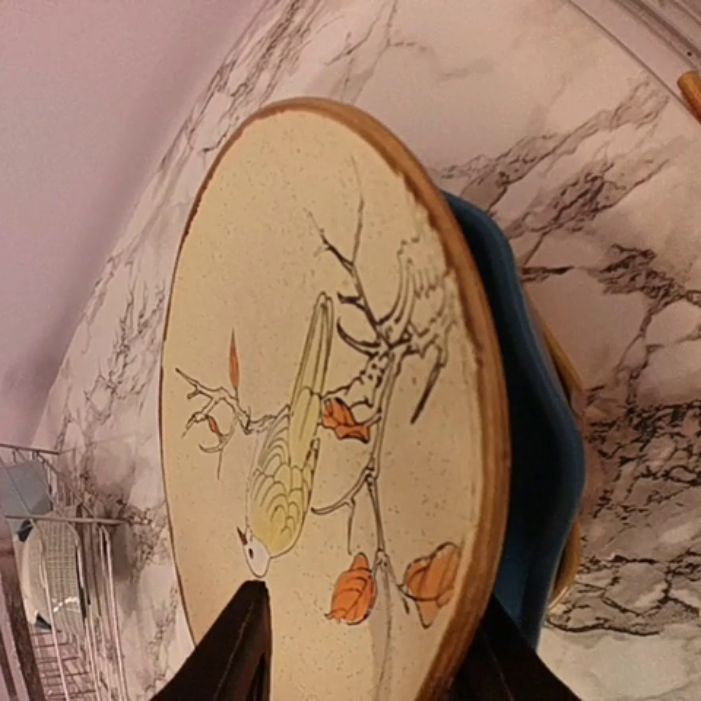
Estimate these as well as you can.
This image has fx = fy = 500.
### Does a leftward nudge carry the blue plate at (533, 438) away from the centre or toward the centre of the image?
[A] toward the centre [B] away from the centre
[A] toward the centre

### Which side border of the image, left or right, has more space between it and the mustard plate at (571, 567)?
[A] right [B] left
[B] left

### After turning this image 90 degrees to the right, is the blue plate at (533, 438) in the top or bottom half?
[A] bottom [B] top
[A] bottom

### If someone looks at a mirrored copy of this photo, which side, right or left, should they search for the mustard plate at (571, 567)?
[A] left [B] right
[A] left

